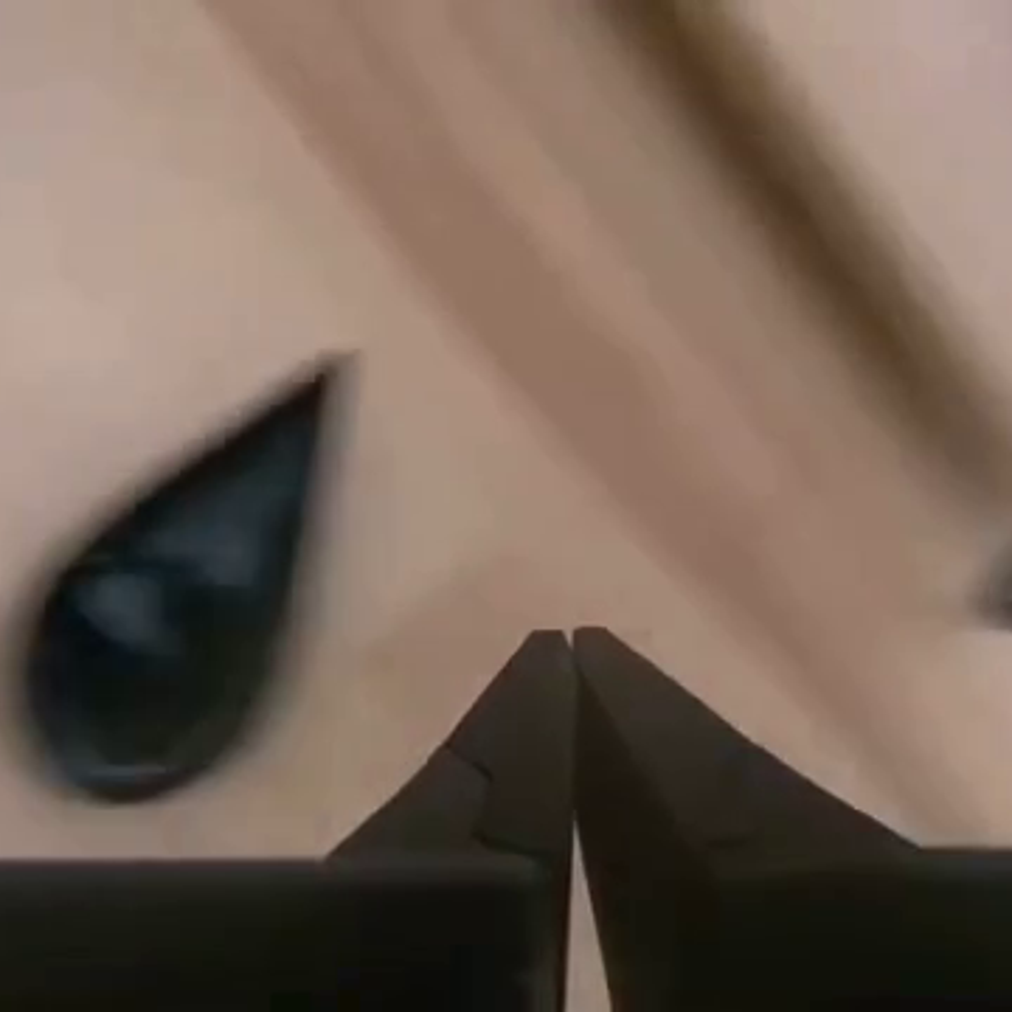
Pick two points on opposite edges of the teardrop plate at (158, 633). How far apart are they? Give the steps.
Physical size ≈ 4.1 cm
Opposite edges: (83, 547), (290, 602)
Size in the image = √((290 − 83)² + (602 − 547)²) = 214 px
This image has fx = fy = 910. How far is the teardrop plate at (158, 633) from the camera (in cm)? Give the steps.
Distance = focal length × physical size / size in the image = 910 × 4.1 / 214 = 17.4 cm
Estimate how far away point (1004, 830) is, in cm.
23.5
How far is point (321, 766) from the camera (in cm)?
19.2
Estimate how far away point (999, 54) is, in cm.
19.5
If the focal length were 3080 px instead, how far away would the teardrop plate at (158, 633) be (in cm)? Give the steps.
Distance = focal length × physical size / size in the image = 3080 × 4.1 / 214 = 59.0 cm
